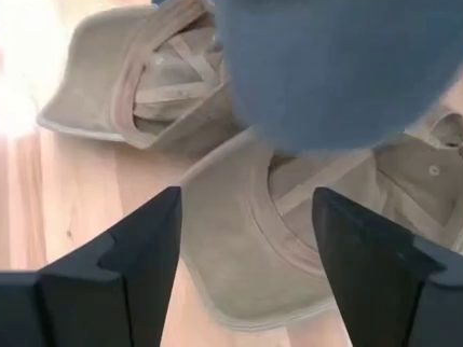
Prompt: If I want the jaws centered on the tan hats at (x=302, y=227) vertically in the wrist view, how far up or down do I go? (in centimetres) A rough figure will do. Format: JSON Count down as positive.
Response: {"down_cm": 11}

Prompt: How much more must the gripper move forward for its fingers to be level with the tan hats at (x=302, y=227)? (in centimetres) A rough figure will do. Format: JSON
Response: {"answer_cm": 16}

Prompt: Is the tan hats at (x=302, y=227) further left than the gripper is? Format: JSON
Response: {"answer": false}

